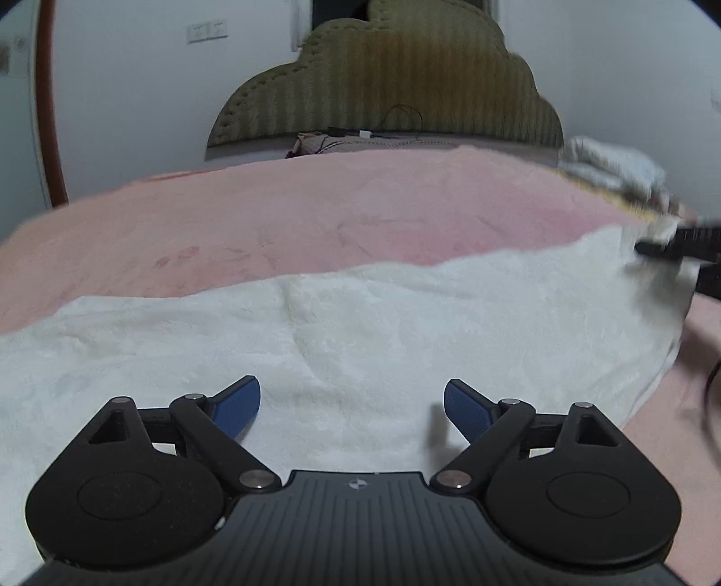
Which of the two, the point at (268, 132) or the point at (608, 193), is further from the camera?
[A] the point at (268, 132)
[B] the point at (608, 193)
-> A
How far away does the point at (426, 197) sit from the point where this was shot?
[A] 15.0 inches
[B] 27.2 inches
-> A
depth of the point at (287, 140)
[A] 12.8 inches
[B] 51.4 inches
[C] 102.9 inches
[D] 25.7 inches
-> B
What depth does the camera see the point at (339, 141) at?
[A] 44.0 inches
[B] 22.8 inches
-> A
Tell me the distance from the viewpoint to the point at (320, 132).
[A] 14.1 inches
[B] 50.7 inches
[C] 26.7 inches
-> B
Looking at this photo, what's the depth of the point at (277, 108)?
[A] 29.4 inches
[B] 47.0 inches
-> B
Work out how far the point at (277, 108) is from the point at (608, 193).
[A] 11.9 inches
[B] 49.3 inches
[C] 19.1 inches
[D] 30.7 inches
-> B
Quick check: how far is the point at (287, 140) from the point at (268, 132)?
[A] 3.9 inches
[B] 1.8 inches
-> A
